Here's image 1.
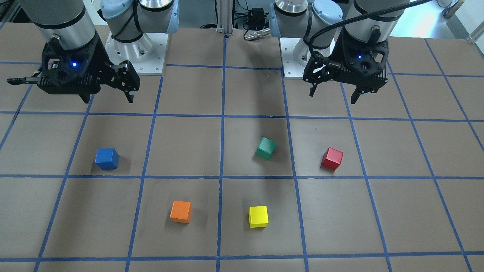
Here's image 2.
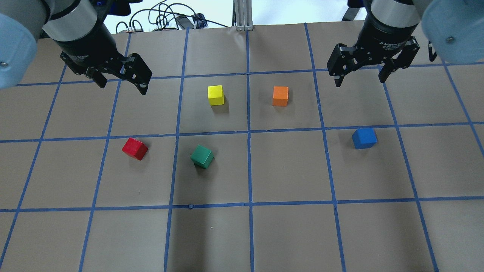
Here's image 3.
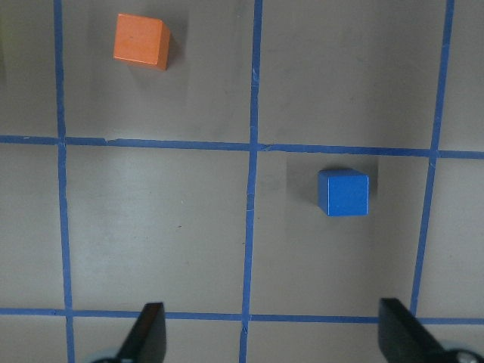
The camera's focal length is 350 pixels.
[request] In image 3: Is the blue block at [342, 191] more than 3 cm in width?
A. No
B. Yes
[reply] B
